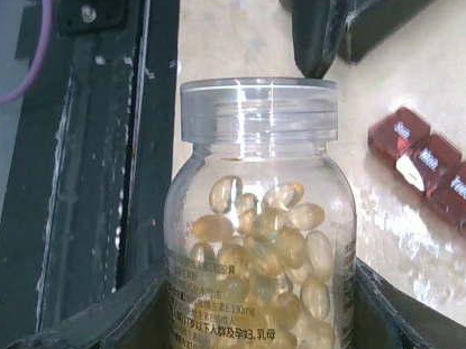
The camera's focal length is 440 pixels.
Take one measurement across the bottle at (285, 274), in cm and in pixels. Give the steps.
True span ≈ 4.7 cm
Edges: (170, 274), (353, 274)
Apparent span = 353 - 170 = 183 px
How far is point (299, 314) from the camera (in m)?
0.10
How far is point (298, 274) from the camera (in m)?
0.10
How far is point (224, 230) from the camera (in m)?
0.10
